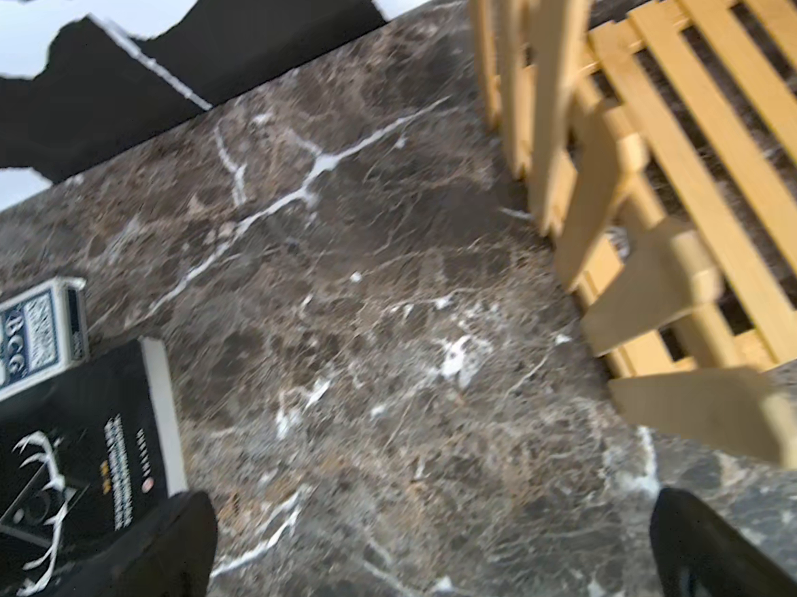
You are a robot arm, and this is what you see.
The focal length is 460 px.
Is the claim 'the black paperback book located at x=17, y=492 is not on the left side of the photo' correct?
No

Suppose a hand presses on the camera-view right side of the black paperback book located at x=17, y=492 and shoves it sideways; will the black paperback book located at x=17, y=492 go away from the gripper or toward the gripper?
Away from the gripper

